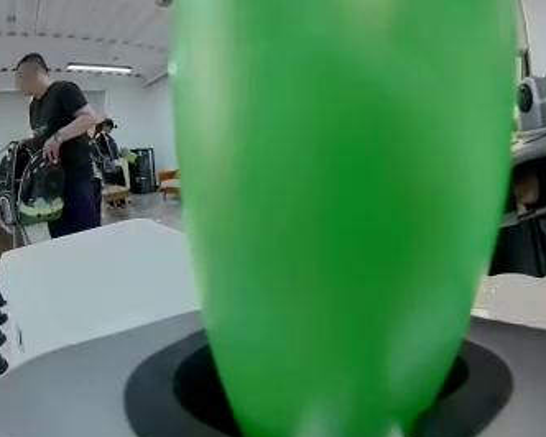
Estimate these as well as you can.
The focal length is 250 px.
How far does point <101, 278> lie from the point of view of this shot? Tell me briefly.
The camera depth at point <101, 278> is 71.9 cm.
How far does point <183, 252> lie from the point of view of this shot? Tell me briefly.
The camera depth at point <183, 252> is 87.5 cm.
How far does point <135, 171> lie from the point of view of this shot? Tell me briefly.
The camera depth at point <135, 171> is 500.5 cm.
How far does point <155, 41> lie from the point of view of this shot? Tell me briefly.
The camera depth at point <155, 41> is 330.4 cm.
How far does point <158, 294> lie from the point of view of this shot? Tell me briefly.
The camera depth at point <158, 294> is 63.5 cm.
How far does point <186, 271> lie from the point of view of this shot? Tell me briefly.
The camera depth at point <186, 271> is 74.6 cm.
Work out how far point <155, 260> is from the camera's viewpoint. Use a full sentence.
From the look of it, point <155, 260> is 82.4 cm from the camera.
